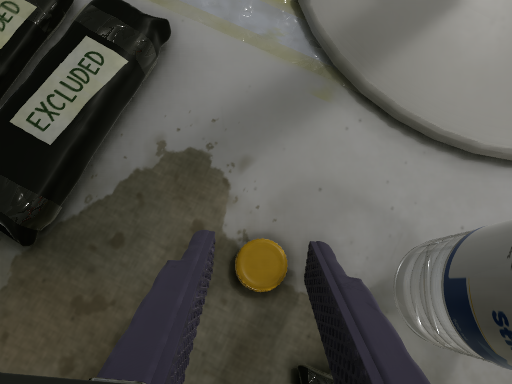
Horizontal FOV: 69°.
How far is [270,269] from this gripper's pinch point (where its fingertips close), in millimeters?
17

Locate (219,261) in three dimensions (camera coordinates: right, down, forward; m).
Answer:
(-0.022, 0.043, 0.230)

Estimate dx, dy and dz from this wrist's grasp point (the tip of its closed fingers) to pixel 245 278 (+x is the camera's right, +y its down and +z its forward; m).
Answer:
(-0.008, 0.014, 0.010)

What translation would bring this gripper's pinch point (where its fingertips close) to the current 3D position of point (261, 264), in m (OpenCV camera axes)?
(0.001, 0.007, 0.013)

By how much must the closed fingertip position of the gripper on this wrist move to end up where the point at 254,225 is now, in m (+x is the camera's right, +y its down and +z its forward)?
(-0.003, -0.014, 0.031)

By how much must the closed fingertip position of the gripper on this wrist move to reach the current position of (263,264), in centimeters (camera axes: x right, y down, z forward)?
(0.2, 0.7, 1.3)

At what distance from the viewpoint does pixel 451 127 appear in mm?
244

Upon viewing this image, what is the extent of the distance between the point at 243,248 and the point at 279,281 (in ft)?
0.092

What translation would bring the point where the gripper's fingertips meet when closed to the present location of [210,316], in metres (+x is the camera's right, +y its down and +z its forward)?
(-0.029, 0.038, 0.017)

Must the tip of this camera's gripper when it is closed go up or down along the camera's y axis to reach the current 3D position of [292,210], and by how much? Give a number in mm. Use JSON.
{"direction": "up", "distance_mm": 23}

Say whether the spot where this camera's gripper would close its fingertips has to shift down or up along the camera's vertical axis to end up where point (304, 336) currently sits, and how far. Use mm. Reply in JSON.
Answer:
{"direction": "down", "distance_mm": 50}

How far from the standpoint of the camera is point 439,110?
0.803 ft

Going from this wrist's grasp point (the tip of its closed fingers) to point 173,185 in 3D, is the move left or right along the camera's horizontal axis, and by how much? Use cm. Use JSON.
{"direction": "left", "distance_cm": 5.5}

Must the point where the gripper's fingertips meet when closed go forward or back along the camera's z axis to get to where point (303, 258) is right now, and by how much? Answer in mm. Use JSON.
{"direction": "forward", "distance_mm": 28}

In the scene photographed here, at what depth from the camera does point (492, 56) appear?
246 millimetres

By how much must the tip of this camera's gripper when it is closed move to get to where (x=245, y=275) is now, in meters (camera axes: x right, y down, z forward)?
(-0.008, 0.013, 0.011)

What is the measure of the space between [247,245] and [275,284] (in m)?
0.028

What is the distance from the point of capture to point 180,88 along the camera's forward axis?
25.7 cm

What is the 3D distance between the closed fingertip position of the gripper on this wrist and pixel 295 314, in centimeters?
4.8

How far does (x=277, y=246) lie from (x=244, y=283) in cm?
2.9
